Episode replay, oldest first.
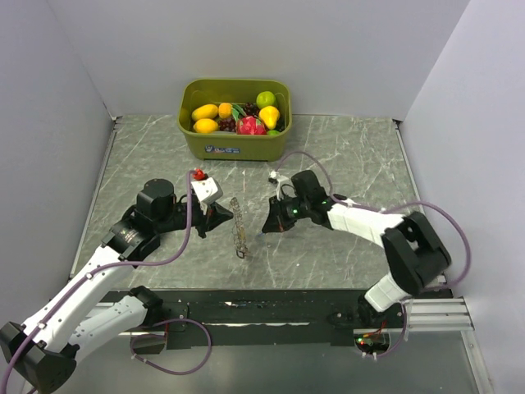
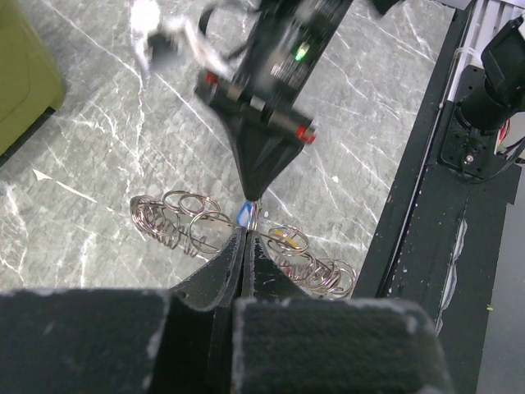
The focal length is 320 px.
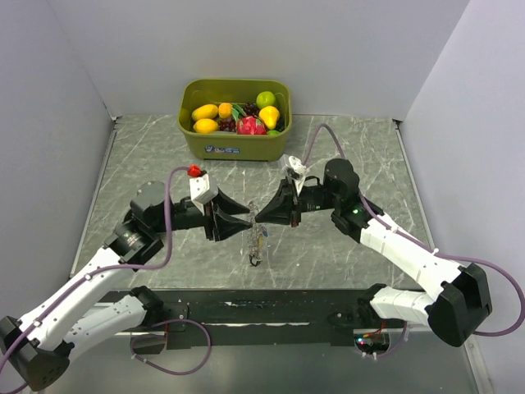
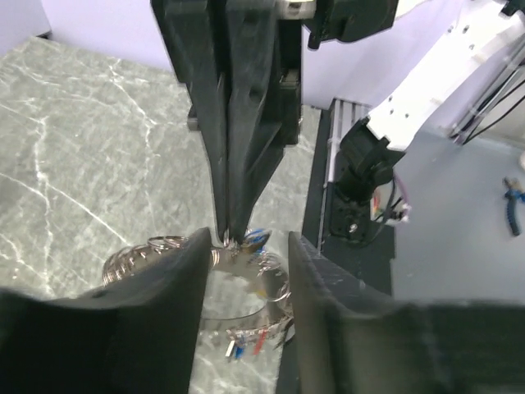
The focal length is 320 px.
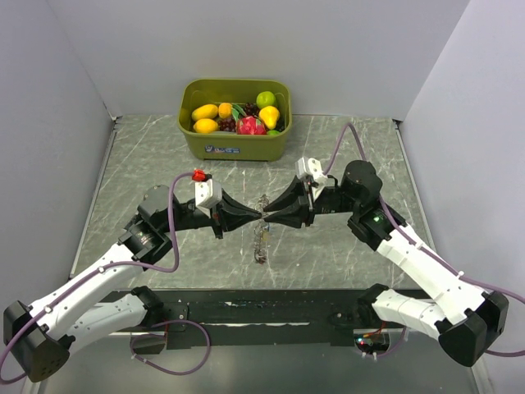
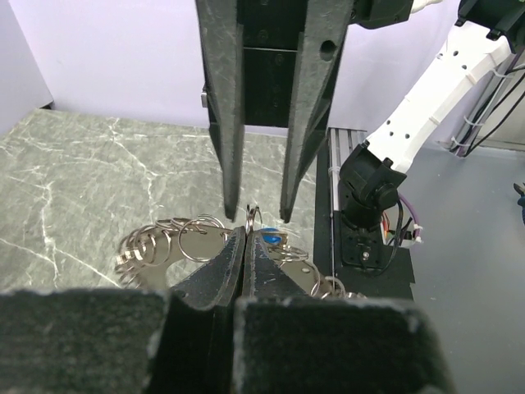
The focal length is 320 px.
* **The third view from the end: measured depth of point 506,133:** 742 millimetres
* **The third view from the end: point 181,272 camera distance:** 94 millimetres
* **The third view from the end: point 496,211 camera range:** 618 millimetres
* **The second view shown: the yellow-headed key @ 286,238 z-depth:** 398 millimetres
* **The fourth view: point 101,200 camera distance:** 505 millimetres
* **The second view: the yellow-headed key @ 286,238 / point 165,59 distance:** 246 millimetres
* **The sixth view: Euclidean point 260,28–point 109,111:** 790 millimetres
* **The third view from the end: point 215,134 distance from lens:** 163 millimetres
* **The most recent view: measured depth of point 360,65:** 669 millimetres
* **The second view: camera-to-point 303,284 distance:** 376 millimetres
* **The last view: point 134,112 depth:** 823 millimetres
